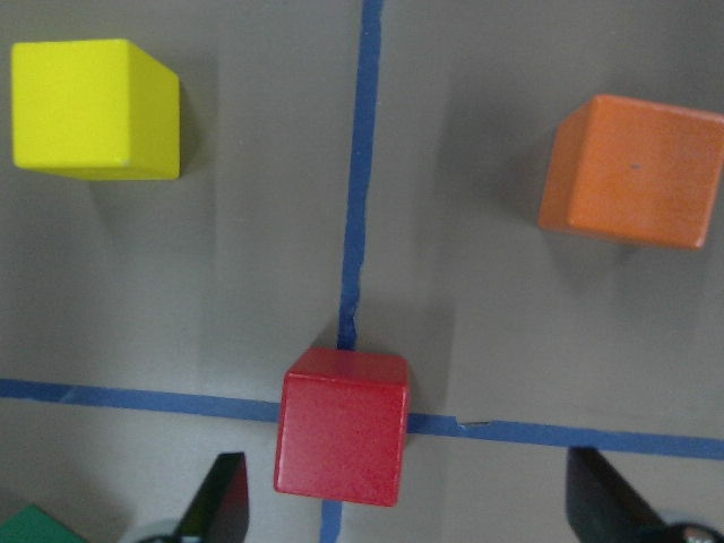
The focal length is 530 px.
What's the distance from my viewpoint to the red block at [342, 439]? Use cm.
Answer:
Estimated at 20.4 centimetres.
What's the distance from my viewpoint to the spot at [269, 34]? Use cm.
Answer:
Estimated at 24.4 centimetres.
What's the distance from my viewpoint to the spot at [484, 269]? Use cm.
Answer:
Estimated at 24.3 centimetres.
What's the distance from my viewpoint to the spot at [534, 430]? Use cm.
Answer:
Estimated at 24.6 centimetres.
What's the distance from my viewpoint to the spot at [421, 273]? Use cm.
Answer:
Estimated at 24.6 centimetres.
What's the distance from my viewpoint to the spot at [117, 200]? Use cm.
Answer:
Estimated at 25.5 centimetres.
